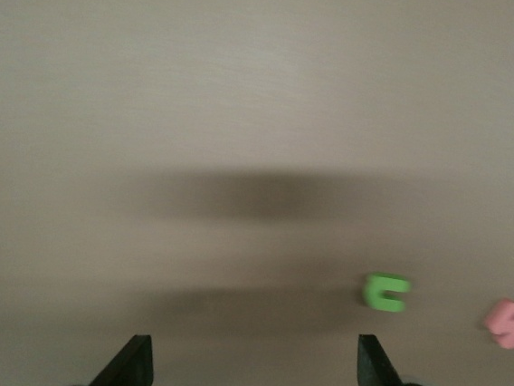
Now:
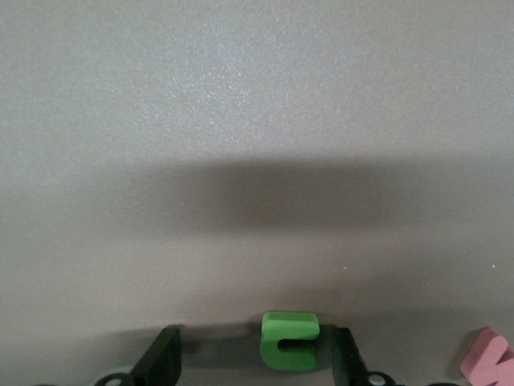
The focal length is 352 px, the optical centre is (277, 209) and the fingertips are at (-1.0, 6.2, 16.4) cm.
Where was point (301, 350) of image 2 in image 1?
[394, 298]
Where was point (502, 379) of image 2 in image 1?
[513, 331]
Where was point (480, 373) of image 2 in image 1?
[498, 326]
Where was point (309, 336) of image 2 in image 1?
[402, 289]
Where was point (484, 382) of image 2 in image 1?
[501, 332]
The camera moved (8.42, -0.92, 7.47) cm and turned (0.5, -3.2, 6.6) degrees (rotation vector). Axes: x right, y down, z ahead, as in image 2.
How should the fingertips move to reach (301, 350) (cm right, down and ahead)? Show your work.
Match in image 1: (394, 298)
Lens distortion: small
With the camera's turn undone = (394, 298) rotated by (-0.5, 3.2, -6.6) degrees = (426, 288)
Parallax in x = 426 - 301 = 125 px
Pixels from centre = 426 - 277 = 149 px
Depth = (focal length × move right - pixels from centre × move ahead) / parallax = (352 × 8.42 - 149 × 7.47) / 125 = (2963.84 - 1113.03) / 125 = 1850.81 / 125 = 14.8 cm
Right of the camera = (x - centre x) × depth / focal length = (301 - 277) × 14.8 / 352 = 1.0 cm
Down from the camera = (y - centre y) × depth / focal length = (350 - 209) × 14.8 / 352 = 5.9 cm
Offset = (right, down, depth) - fingertips = (1.0, 5.9, 14.8) - (-1.0, 6.2, 16.4) = (2.0, -0.3, -1.6) cm
Between the fingers? maybe
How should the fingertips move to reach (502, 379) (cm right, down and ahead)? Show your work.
Match in image 1: (513, 331)
Lens distortion: small
With the camera's turn undone = (513, 331) rotated by (-0.5, 3.2, -6.6) degrees = (557, 309)
Parallax in y = 309 - 379 = -70 px
Pixels from centre = 309 - 209 = 100 px
Depth = (focal length × move down - pixels from centre × move ahead) / parallax = (352 × (-0.92) - 100 × 7.47) / (-70) = (-323.84 - 747) / (-70) = -1070.84 / (-70) = 15.3 cm
Right of the camera ≈ 9.9 cm
Down from the camera ≈ 7.5 cm
Offset = (right, down, depth) - fingertips = (9.9, 7.5, 15.3) - (-1.0, 6.2, 16.4) = (10.9, 1.3, -1.1) cm
Between the fingers? no
